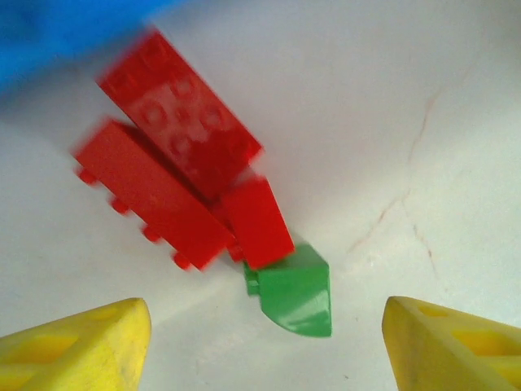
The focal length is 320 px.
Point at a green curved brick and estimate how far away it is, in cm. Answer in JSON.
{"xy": [297, 291], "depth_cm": 12.7}
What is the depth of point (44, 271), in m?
0.145
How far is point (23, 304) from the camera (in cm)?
14.6
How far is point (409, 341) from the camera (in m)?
0.078
